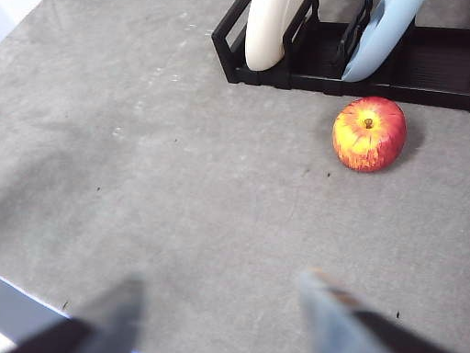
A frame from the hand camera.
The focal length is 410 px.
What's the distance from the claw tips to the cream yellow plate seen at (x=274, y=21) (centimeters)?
38.8

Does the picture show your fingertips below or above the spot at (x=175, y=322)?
above

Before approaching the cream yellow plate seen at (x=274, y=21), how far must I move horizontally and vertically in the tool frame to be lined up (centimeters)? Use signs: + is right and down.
[5.2, -8.8]

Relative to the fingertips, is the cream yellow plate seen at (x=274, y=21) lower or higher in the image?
higher

